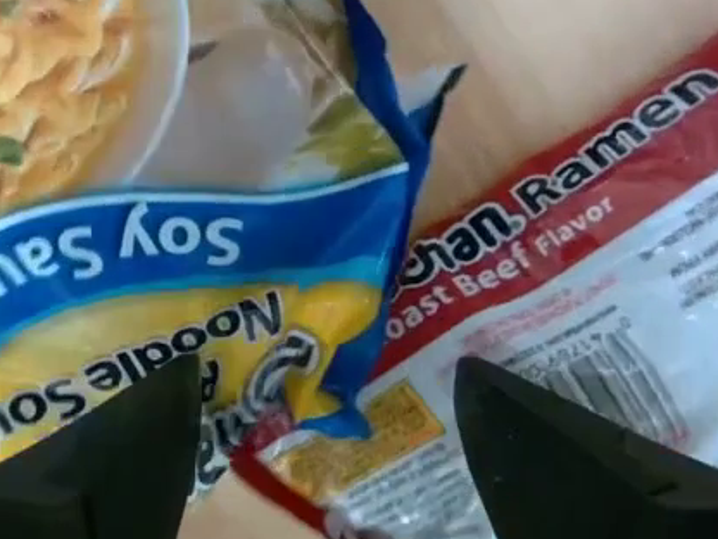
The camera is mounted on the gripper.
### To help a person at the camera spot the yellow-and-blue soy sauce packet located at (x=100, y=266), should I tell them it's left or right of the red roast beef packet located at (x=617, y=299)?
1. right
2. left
2

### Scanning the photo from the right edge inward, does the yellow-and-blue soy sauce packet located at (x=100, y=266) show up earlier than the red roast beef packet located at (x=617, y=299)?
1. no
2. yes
1

